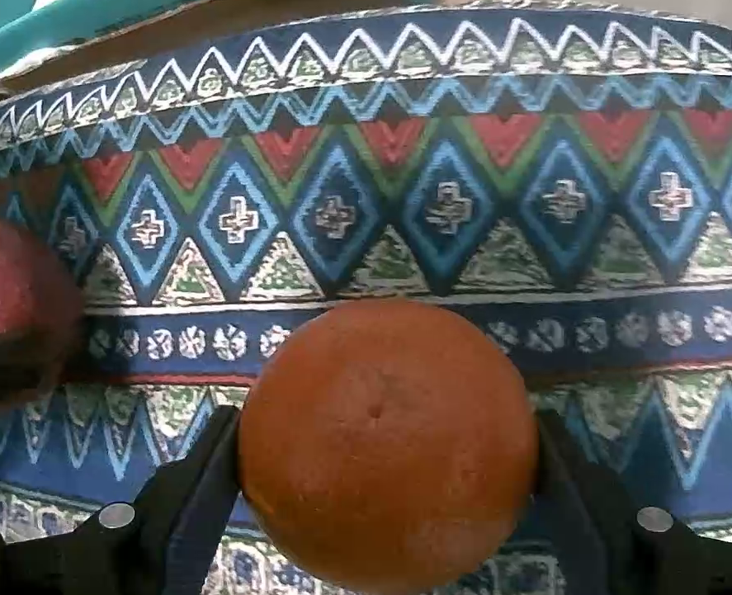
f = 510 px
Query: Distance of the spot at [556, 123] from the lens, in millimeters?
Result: about 147 mm
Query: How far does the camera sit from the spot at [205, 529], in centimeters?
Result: about 8.6 cm
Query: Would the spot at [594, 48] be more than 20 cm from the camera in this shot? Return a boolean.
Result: false
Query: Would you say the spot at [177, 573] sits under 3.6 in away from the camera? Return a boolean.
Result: true
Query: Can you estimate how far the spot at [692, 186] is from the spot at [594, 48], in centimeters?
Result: about 5.6 cm
